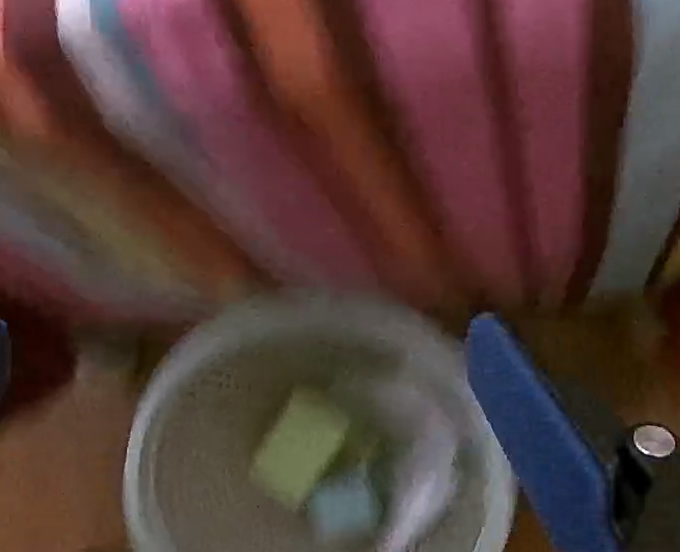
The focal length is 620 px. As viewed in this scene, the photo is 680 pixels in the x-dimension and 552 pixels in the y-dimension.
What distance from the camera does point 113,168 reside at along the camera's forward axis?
0.20 m

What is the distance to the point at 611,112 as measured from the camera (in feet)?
0.55

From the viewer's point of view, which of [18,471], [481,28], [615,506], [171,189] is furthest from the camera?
[18,471]

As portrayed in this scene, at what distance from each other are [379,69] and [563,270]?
0.19 m

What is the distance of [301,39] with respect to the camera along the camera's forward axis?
5.83 inches

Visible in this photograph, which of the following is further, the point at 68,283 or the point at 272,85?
the point at 68,283

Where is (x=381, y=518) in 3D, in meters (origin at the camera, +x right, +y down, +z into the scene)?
(0.043, 0.219, 0.521)

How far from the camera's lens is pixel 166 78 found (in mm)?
162

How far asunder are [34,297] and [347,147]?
11.15 inches

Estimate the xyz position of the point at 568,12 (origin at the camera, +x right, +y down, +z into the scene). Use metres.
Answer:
(0.058, -0.061, 0.133)

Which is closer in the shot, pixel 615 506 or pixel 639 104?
pixel 615 506

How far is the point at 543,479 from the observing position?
0.09m

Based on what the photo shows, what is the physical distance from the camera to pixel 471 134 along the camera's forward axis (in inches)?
7.09

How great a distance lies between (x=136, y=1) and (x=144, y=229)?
0.413ft

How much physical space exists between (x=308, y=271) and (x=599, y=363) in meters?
0.38

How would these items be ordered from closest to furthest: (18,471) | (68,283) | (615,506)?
(615,506) → (68,283) → (18,471)

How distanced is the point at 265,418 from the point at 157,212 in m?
0.34

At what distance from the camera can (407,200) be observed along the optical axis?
0.732 ft

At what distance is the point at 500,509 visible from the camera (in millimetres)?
347

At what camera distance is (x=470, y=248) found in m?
0.27

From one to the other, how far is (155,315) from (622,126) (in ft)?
1.09

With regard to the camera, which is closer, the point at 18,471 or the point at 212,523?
the point at 212,523

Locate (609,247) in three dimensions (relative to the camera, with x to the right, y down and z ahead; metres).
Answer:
(0.130, -0.008, 0.276)
